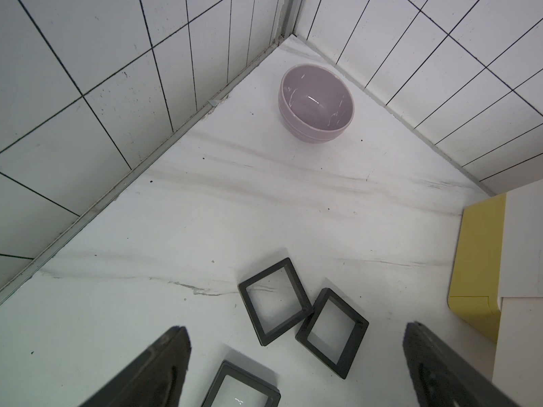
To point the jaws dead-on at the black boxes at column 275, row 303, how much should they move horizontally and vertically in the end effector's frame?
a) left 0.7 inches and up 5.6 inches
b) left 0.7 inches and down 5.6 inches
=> b)
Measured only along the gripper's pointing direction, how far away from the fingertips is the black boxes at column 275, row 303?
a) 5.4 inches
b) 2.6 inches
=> a)
